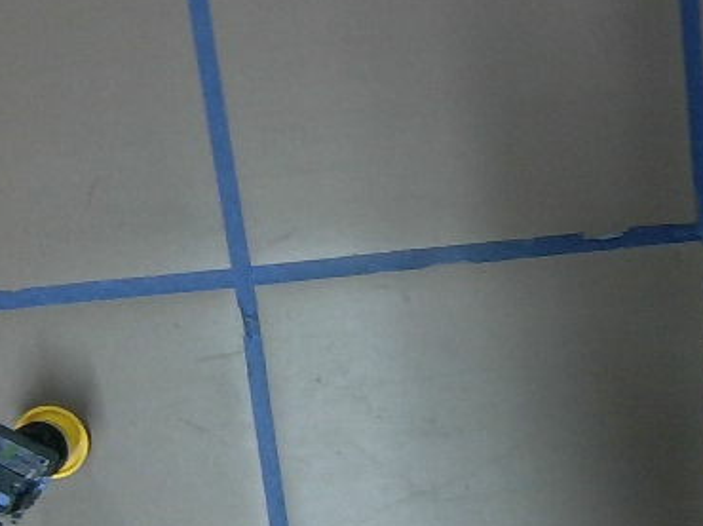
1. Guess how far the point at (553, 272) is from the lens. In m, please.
About 0.446 m from the camera.
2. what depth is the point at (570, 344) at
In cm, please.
That's 44.8 cm.
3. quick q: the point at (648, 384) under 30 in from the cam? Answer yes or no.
Yes.
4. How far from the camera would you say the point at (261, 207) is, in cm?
The depth is 45.7 cm.
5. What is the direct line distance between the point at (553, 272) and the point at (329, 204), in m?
Looks like 0.120 m.
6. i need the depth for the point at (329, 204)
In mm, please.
454 mm, roughly.
